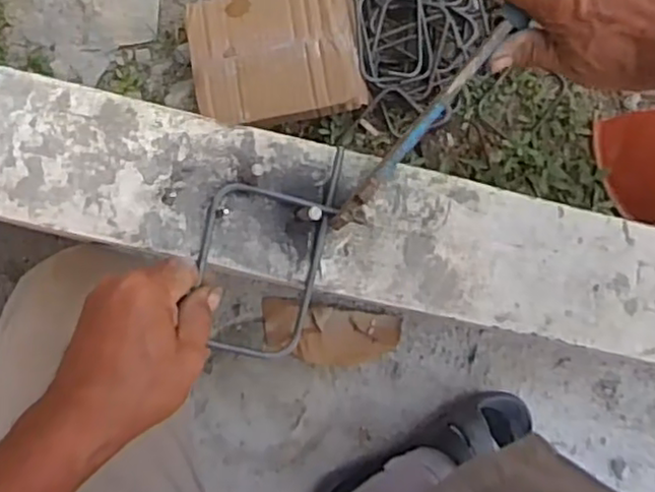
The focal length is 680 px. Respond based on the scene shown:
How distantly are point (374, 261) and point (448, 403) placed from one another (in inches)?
19.40

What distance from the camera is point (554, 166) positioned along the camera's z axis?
83.8 centimetres

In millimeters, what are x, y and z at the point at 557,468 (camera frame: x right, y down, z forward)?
(214, 207, 707)

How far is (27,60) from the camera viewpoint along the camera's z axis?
2.315ft

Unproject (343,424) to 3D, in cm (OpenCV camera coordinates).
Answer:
(1.5, 21.4, 87.4)

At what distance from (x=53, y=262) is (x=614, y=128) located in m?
0.661

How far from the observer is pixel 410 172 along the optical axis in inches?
19.03

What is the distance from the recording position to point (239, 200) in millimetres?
456

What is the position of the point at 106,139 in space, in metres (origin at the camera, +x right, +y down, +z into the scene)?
(-0.147, -0.071, 0.433)

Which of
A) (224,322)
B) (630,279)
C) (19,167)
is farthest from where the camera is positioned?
(224,322)

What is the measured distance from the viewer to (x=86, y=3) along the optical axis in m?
0.724

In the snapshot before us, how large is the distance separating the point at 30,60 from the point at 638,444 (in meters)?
0.913

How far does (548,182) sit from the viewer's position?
33.00 inches

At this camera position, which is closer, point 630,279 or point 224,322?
point 630,279

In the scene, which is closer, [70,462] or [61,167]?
[70,462]

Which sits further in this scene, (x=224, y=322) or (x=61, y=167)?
(x=224, y=322)

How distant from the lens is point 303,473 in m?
0.860

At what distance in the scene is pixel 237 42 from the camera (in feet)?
2.253

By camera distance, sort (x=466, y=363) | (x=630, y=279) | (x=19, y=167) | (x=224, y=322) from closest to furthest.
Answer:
(x=19, y=167) → (x=630, y=279) → (x=224, y=322) → (x=466, y=363)

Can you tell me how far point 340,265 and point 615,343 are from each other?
0.209 metres

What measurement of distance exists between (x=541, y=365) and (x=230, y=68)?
56.9 cm

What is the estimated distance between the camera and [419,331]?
2.950 ft

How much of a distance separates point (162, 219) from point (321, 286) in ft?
0.381
